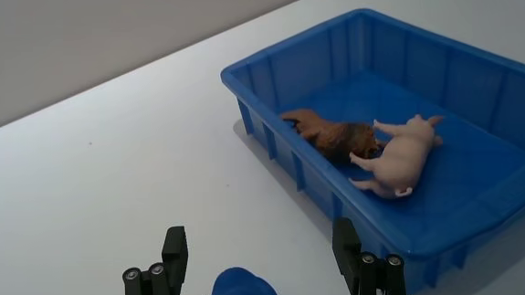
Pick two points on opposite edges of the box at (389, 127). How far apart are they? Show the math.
Actual size ≈ 17.9 cm
Opposite edges: (312, 199), (476, 48)
Apparent size = sqrt((476 - 312)^2 + (199 - 48)^2) = 223 px
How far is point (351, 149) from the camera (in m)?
0.298
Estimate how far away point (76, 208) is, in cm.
32.5
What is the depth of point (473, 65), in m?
0.288
